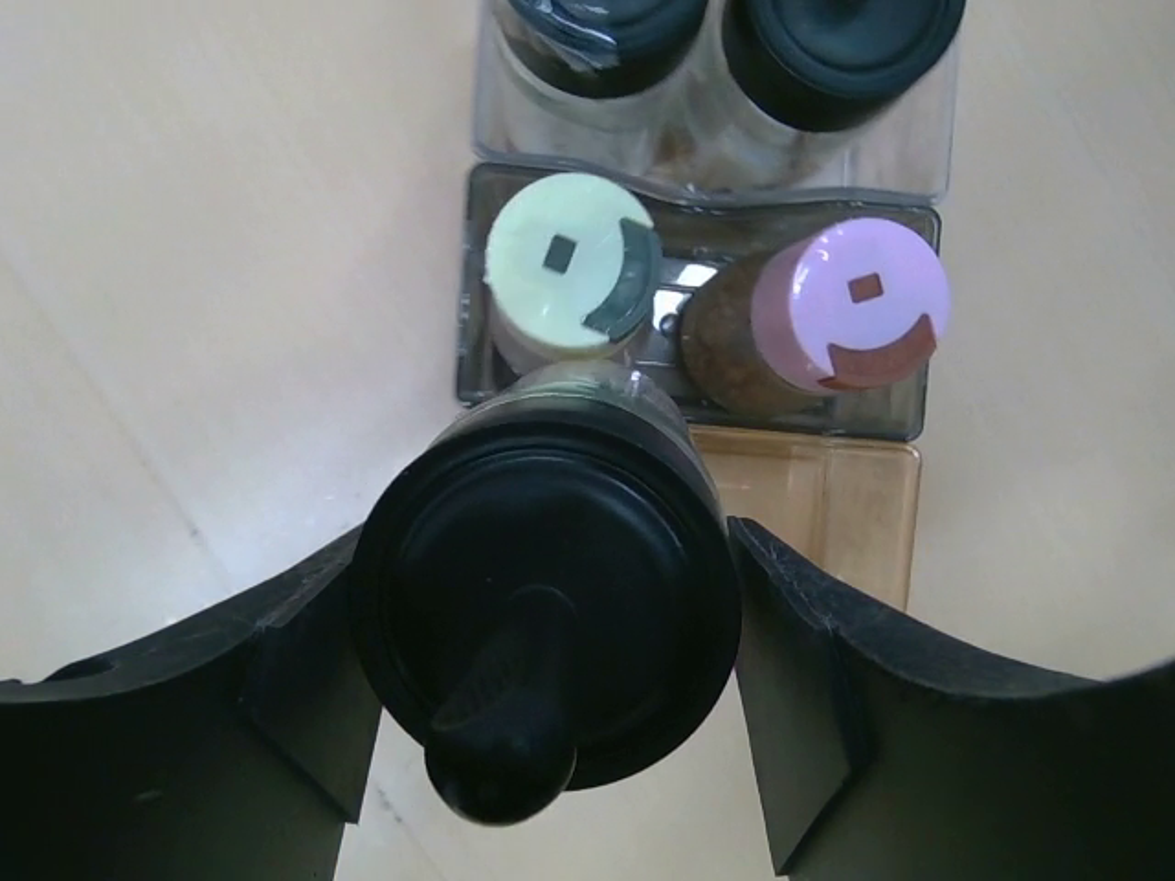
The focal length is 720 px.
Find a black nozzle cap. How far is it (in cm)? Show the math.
Position in the image: (821, 65)
Edges: (729, 66), (931, 66)
Apparent size = 931 - 729 = 202 px
Actual size ~ 5.3 cm
Depth = focal length * actual size / apparent size = 720 * 5.3 / 202 = 18.9 cm
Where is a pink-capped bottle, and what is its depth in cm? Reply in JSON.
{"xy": [834, 312], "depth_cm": 19.3}
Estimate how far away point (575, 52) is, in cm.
18.5
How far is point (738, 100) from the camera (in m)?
0.21
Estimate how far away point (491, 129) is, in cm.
22.7
